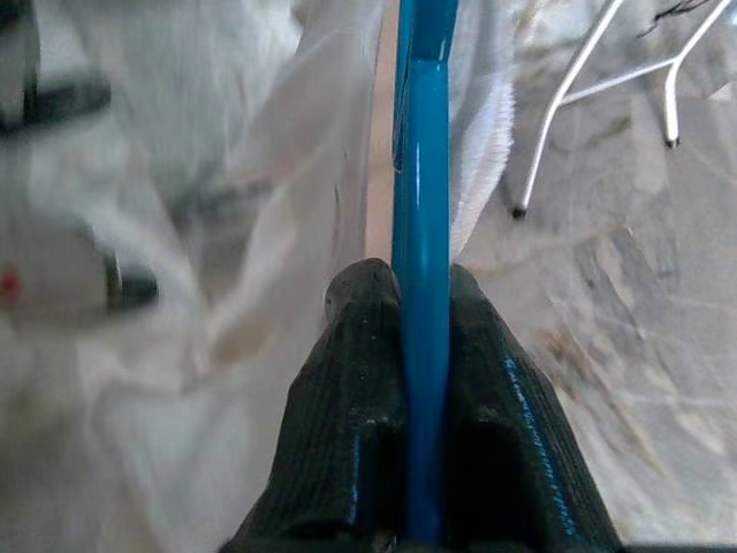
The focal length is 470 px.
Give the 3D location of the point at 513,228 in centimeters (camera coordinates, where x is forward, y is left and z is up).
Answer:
(100.3, -31.1, 9.2)

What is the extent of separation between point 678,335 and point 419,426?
1.348 metres

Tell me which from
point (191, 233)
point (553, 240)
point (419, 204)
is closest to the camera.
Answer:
point (419, 204)

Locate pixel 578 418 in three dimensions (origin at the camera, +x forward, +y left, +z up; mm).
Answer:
(1026, -464, -324)

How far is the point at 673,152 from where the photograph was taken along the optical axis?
3.948 ft

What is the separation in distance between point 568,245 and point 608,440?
0.449m

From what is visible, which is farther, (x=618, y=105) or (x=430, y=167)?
(x=618, y=105)

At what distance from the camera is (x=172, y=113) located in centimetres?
79.6

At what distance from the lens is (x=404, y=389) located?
6.2cm

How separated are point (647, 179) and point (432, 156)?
130.4 centimetres

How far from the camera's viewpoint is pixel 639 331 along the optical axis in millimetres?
1112

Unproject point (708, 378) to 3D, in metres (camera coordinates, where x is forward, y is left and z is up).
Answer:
(1.186, -0.868, -0.272)

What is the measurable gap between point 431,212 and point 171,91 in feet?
2.828

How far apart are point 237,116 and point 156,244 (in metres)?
0.266

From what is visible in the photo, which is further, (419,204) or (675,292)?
(675,292)

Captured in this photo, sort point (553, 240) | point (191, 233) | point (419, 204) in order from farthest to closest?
point (553, 240)
point (191, 233)
point (419, 204)

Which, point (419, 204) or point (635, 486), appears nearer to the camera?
point (419, 204)

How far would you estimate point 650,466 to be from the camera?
109.3 cm

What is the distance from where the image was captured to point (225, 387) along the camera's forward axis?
77.7 cm

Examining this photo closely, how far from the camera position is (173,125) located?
2.605ft

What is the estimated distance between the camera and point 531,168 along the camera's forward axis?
3.116 feet

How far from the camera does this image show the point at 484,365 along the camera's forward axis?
0.200 feet

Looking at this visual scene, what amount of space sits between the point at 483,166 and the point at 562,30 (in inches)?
47.76
